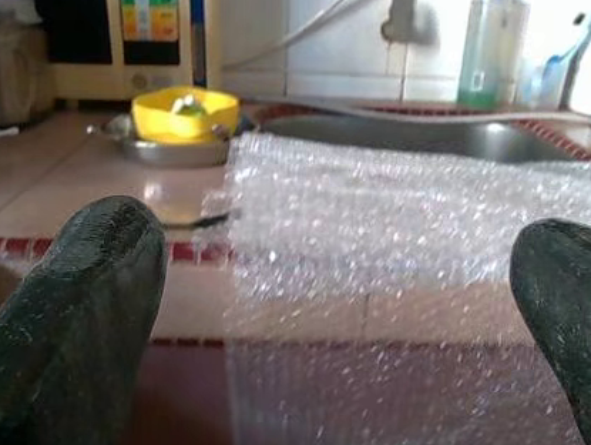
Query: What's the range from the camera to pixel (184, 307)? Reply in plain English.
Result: Depth: 16.9 inches.
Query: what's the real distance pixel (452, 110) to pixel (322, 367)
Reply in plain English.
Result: I get 22.5 inches.
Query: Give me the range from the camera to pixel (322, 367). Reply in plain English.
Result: It's roughly 17.7 inches from the lens.
